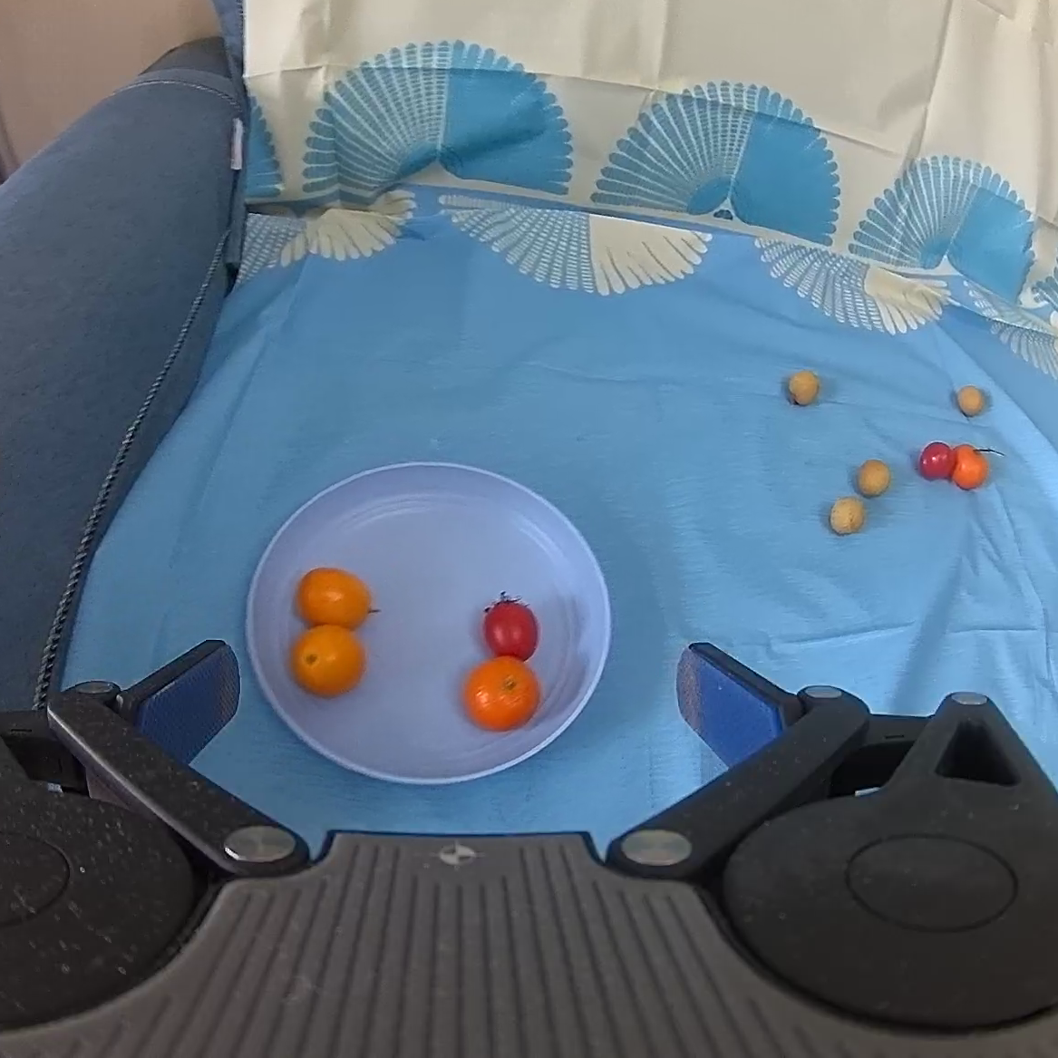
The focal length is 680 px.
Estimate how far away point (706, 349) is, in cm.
51.6
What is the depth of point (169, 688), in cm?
10.4
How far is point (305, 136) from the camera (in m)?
0.552
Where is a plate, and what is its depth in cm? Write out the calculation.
Position in the image: (438, 539)
Edge pixels: (247, 623), (610, 623)
Apparent size = 610 - 247 = 363 px
True size ≈ 19.2 cm
Depth = focal length · true size / apparent size = 680 · 19.2 / 363 = 36.0 cm
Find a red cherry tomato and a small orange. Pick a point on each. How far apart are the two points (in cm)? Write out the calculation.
Red cherry tomato: at (509, 626), depth ≈ 34.3 cm
Small orange: at (327, 658), depth ≈ 32.0 cm
Difference across the image ≈ 9.1 cm
Depth difference = 34.3 - 32.0 = 2.3 cm
Straight-line distance = √(difference across the image² + depth difference²) = √(9.1² + 2.3²) = 9.4 cm
